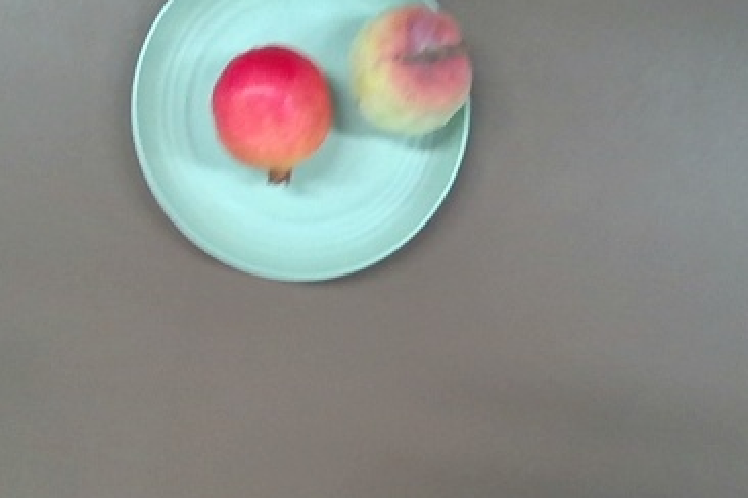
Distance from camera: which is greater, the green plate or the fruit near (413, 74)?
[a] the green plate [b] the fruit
[a] the green plate
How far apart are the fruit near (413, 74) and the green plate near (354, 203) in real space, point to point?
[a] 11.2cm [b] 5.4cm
[a] 11.2cm
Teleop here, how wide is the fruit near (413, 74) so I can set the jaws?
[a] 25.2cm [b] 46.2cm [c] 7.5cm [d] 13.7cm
[c] 7.5cm
